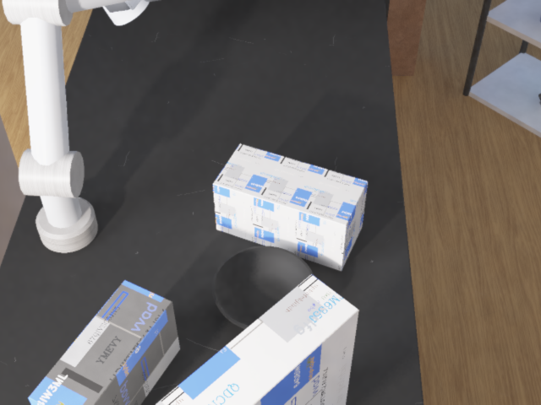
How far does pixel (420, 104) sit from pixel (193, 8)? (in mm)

about 1119mm

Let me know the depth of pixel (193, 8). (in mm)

about 1409mm

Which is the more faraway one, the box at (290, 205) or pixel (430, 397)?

pixel (430, 397)

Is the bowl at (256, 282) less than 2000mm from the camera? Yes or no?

yes

